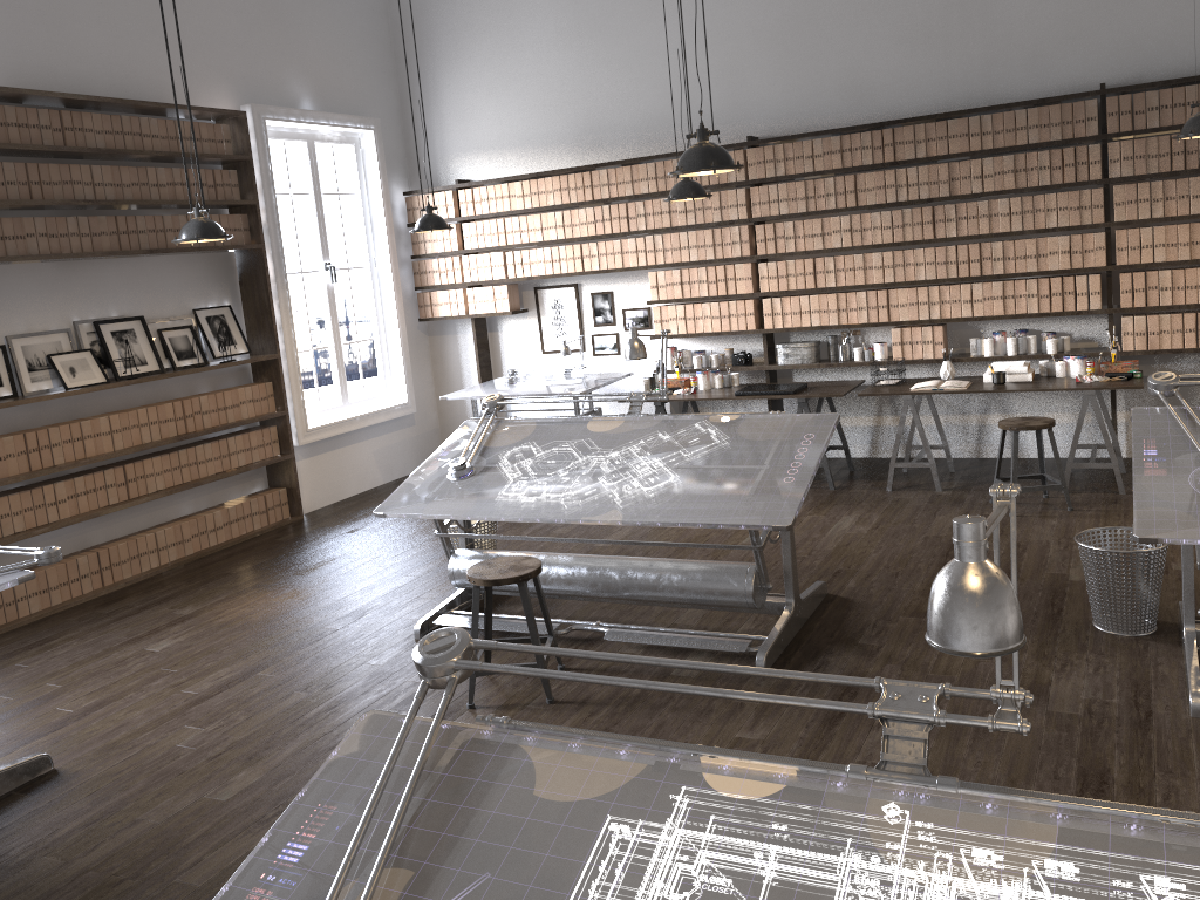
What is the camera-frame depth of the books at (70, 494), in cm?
630.3
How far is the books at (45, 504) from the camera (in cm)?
612.6
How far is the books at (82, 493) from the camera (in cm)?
636.5
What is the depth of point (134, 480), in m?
6.649
